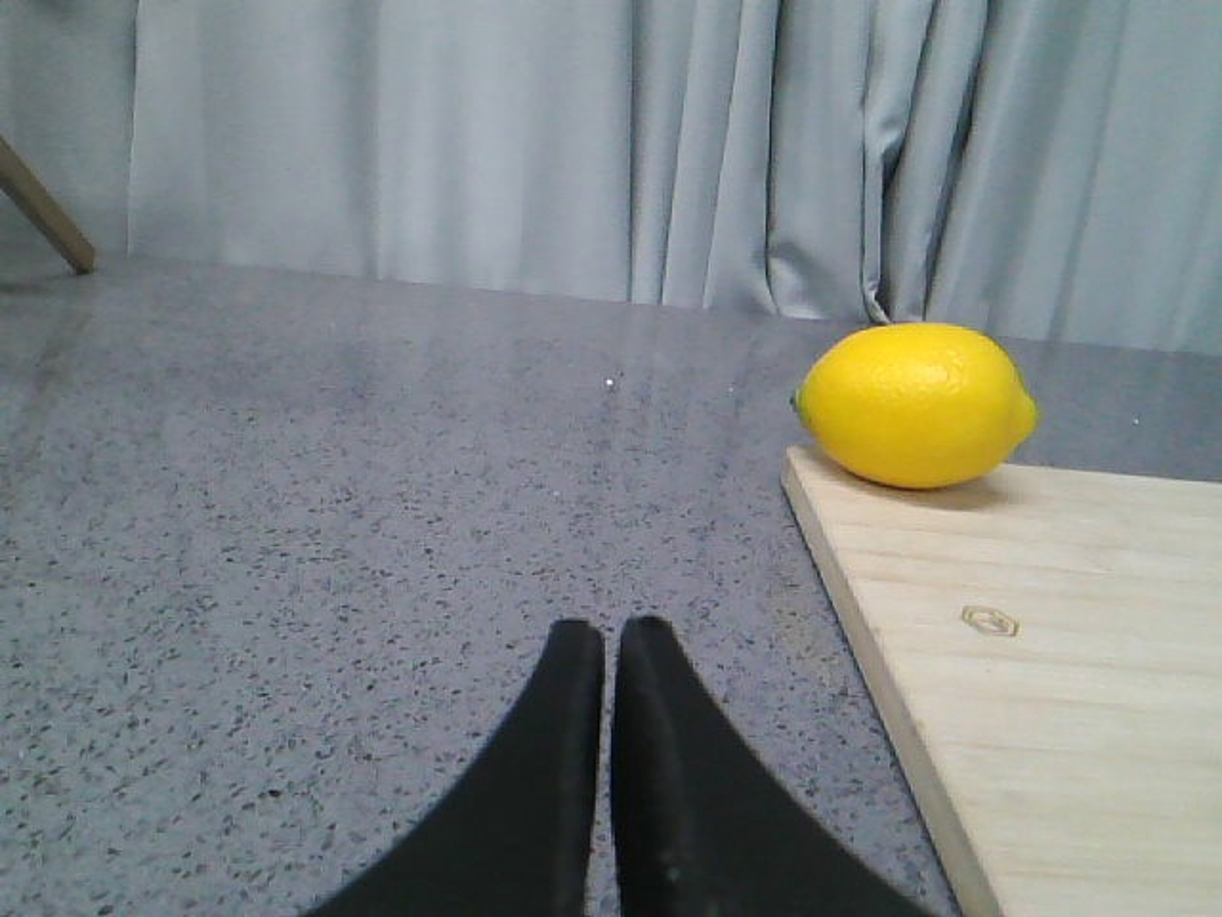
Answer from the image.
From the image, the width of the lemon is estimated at 7.9 centimeters.
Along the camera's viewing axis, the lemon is 35.6 centimeters out.
